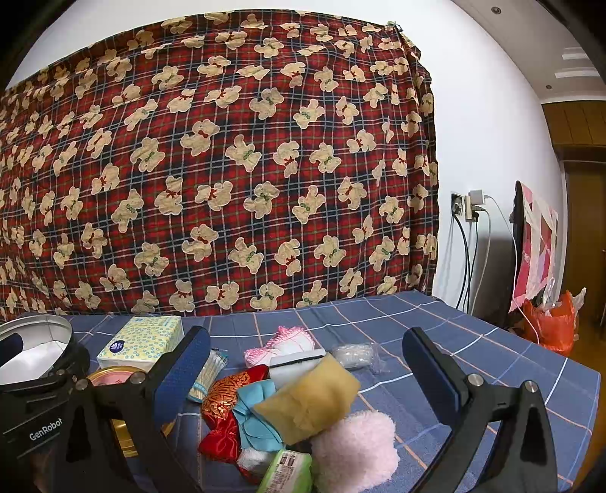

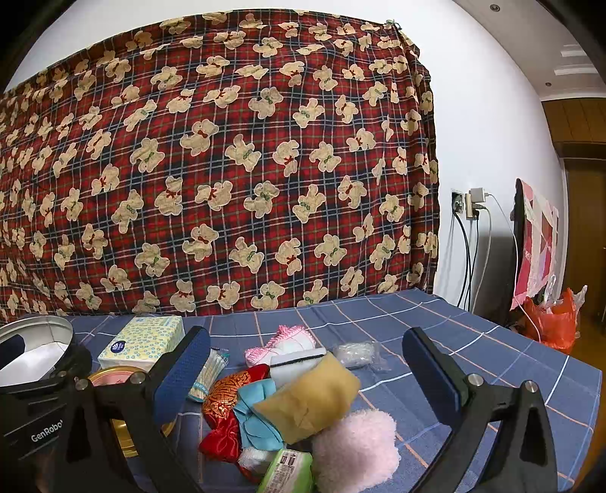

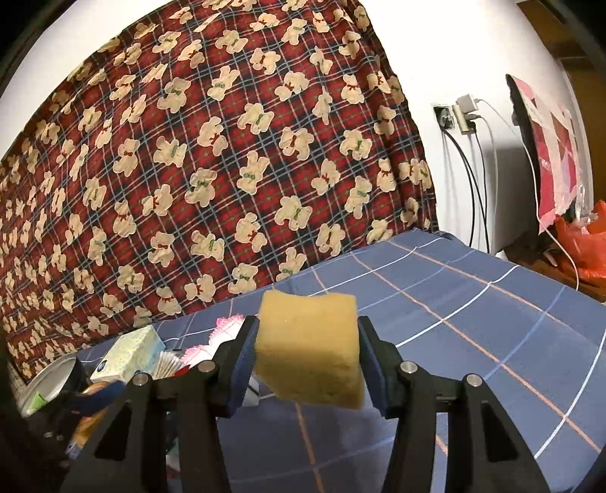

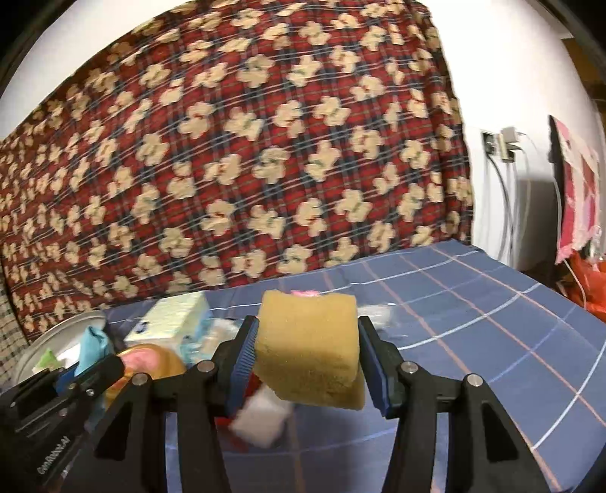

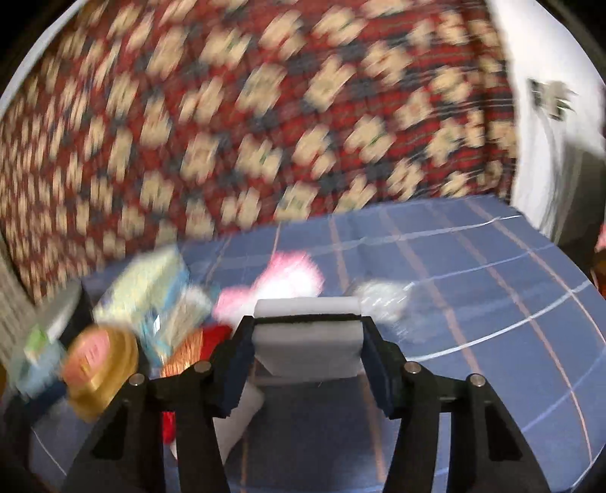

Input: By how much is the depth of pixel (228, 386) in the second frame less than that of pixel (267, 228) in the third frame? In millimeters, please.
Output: 260mm
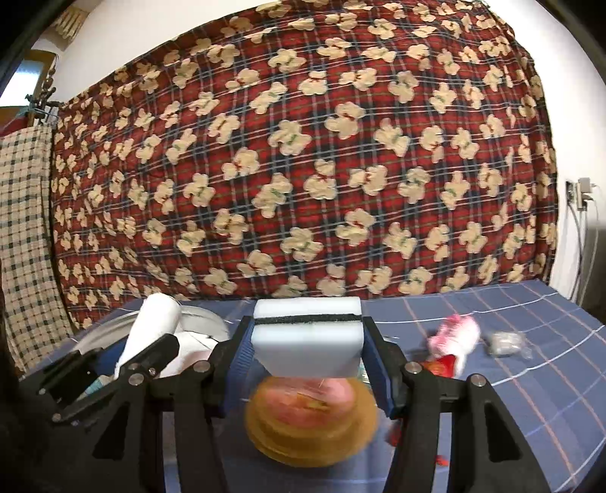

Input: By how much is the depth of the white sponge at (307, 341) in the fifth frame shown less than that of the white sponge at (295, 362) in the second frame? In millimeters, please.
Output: 110mm
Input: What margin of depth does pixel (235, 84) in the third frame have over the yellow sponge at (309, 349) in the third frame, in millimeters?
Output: 260mm
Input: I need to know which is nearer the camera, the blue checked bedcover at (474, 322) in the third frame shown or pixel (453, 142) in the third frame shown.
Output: the blue checked bedcover at (474, 322) in the third frame shown
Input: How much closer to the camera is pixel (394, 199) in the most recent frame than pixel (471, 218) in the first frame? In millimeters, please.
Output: 261mm
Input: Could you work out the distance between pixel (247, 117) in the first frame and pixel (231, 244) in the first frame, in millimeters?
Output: 262mm
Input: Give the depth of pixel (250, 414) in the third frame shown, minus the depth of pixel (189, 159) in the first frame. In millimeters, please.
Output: -187mm
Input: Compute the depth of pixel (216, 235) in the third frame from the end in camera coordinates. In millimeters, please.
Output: 455mm
